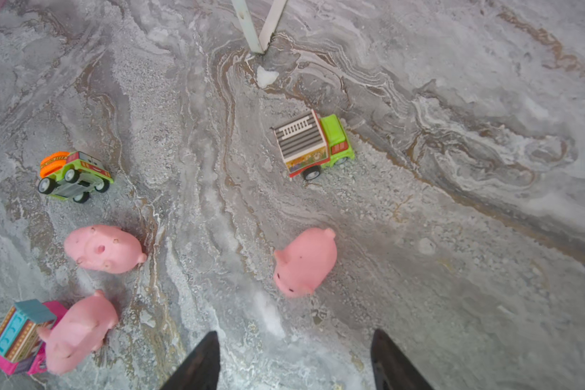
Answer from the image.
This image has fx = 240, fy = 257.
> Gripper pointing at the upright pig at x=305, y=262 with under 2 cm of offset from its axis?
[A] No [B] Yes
B
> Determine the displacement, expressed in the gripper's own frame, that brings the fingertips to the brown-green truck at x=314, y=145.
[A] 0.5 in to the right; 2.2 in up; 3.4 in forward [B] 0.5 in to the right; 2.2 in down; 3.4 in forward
A
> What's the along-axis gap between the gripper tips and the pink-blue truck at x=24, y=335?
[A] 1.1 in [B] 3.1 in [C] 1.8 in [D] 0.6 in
C
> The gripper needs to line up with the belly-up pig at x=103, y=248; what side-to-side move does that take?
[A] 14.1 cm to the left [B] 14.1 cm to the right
A
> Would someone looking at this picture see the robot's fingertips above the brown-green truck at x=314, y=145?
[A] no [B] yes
A
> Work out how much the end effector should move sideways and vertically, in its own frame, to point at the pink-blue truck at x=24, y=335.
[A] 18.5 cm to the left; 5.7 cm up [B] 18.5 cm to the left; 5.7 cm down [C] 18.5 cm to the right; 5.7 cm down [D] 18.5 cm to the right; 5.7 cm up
B
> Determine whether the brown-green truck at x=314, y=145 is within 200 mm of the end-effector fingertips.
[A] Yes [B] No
A
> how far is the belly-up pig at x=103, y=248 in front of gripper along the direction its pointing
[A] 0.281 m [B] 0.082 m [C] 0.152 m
B
